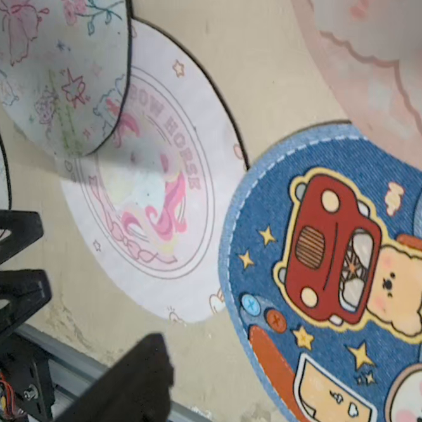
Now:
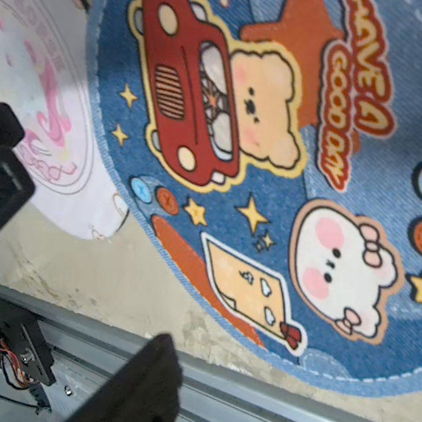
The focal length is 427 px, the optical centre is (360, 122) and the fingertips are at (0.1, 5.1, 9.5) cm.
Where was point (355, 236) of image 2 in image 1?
out of view
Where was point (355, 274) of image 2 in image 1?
out of view
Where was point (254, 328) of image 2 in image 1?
out of view
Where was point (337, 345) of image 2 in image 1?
out of view
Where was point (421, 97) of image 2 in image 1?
out of view
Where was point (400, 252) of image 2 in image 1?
out of view
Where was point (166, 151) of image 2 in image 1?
[289, 285]
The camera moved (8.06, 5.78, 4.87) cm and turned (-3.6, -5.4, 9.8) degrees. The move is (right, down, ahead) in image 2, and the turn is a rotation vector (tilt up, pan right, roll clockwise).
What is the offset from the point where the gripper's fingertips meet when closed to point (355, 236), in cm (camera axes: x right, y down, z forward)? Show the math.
In image 1: out of view, so can't triangulate
Depth ≈ 14.4 cm
Right of the camera ≈ -0.2 cm
Down from the camera ≈ 3.6 cm
Offset = (right, down, depth) - fingertips = (-0.2, 3.6, 14.4) - (0.1, 5.1, 9.5) = (-0.3, -1.5, 4.9) cm
Between the fingers? no
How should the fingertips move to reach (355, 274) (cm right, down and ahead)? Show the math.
In image 1: out of view, so can't triangulate
Depth ≈ 14.9 cm
Right of the camera ≈ -0.2 cm
Down from the camera ≈ 5.0 cm
Offset = (right, down, depth) - fingertips = (-0.2, 5.0, 14.9) - (0.1, 5.1, 9.5) = (-0.3, -0.1, 5.4) cm
Between the fingers? no
